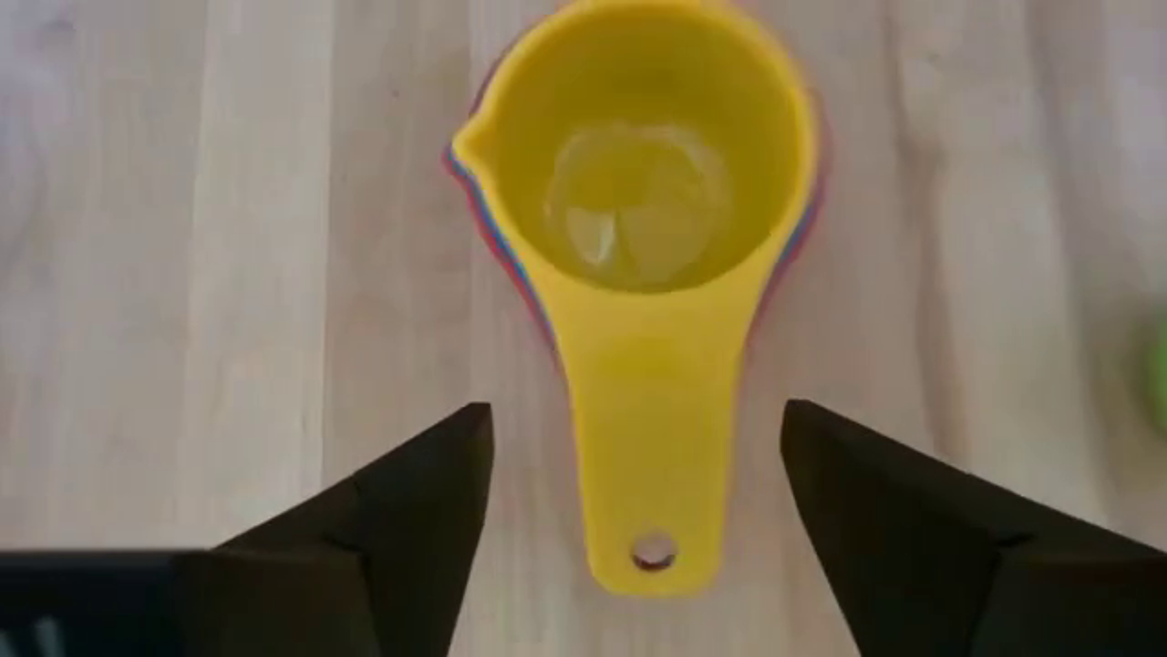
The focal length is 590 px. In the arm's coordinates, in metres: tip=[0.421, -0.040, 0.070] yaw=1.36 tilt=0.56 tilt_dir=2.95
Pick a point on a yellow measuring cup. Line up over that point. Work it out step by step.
Yellow measuring cup: at (633, 154)
Going straight down, the gripper lands at: (637, 440)
Offset right in the image ≈ 0.003 m
Offset up in the image ≈ 0.083 m
Image right, in the arm's axes = (cos(yaw), sin(yaw)) = (cos(1.36), sin(1.36)) = (0.209, 0.978)
Image up, in the arm's axes = (-sin(yaw), cos(yaw)) = (-0.978, 0.209)
Move = offset right × image right + offset up × image up = 0.003 × (0.209, 0.978) + 0.083 × (-0.978, 0.209) = (-0.081, 0.020) m
Goal = tip + move = (0.421, -0.040) + (-0.081, 0.020) = (0.340, -0.020) m
Distance to move = √((-0.081)² + 0.020²) = 0.083 m
Lined up before moving (within 0.02 m)? 0.083 ≥ 0.02, so no
